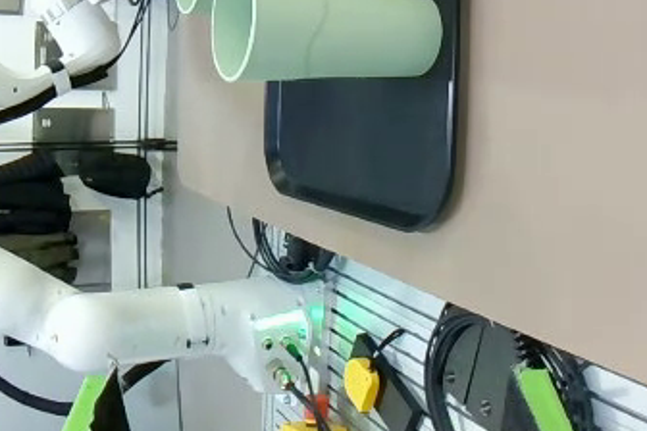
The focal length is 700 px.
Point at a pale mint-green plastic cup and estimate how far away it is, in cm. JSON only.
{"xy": [287, 22], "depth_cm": 44.9}
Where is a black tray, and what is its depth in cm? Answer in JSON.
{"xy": [361, 147], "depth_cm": 63.3}
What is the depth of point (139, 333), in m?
0.94
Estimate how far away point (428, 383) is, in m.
0.75
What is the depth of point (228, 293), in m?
1.01
